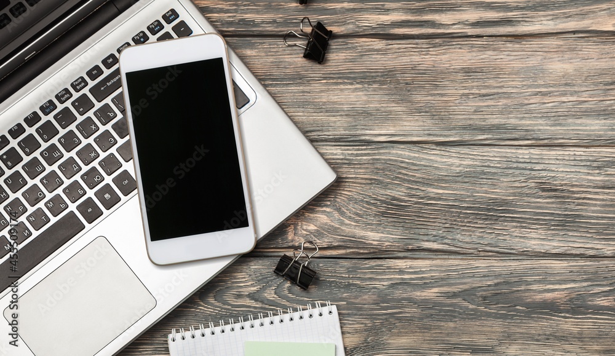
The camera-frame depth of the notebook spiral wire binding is 54.3 cm.
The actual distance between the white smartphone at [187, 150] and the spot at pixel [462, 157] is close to 22.2 cm.
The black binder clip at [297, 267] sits 54.2 cm from the camera.
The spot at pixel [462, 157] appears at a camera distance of 55.5 cm.
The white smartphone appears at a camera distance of 52.1 cm.
